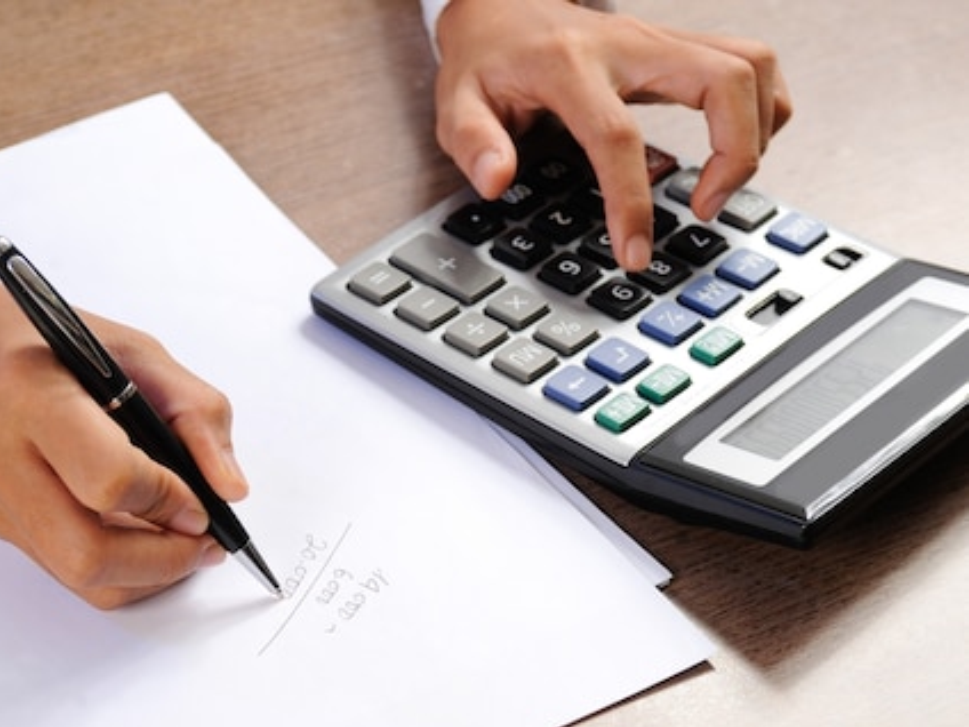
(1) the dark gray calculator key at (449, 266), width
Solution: 1.6 centimeters
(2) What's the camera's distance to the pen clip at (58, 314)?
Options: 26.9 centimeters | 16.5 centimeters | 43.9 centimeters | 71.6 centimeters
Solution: 71.6 centimeters
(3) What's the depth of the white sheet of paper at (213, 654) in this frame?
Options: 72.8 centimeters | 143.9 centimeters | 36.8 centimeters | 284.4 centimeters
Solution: 72.8 centimeters
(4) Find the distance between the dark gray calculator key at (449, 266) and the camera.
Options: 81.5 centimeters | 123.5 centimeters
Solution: 81.5 centimeters
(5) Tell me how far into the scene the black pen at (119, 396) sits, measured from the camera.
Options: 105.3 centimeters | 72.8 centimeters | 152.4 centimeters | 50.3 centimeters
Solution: 72.8 centimeters
